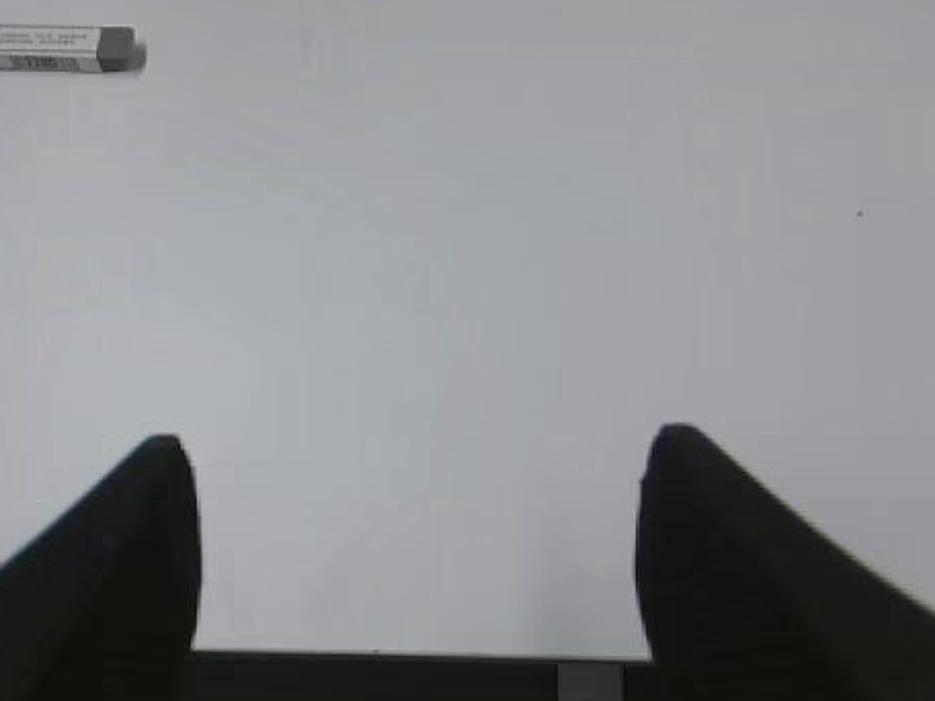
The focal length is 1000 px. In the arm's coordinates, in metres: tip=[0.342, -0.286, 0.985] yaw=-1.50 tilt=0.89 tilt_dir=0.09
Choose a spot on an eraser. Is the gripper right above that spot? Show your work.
Eraser: pixel (5, 48)
Going straight down, the gripper lands at: (434, 686)
Error right in the picture ≈ -0.159 m
Error up in the picture ≈ 0.232 m
Picture right, in the arm's axes = (cos(yaw), sin(yaw)) = (cos(-1.50), sin(-1.50)) = (0.071, -0.997)
Picture up, in the arm's axes = (-sin(yaw), cos(yaw)) = (0.997, 0.071)
Move = error right * picture right + error up * picture up = -0.159 * (0.071, -0.997) + 0.232 * (0.997, 0.071) = (0.220, 0.175) m
Target = tip + move = (0.342, -0.286) + (0.220, 0.175) = (0.562, -0.111) m
Length of the move = sqrt(0.220^2 + 0.175^2) = 0.281 m
Lined up (within 0.02 m)? 0.281 >= 0.02, so no
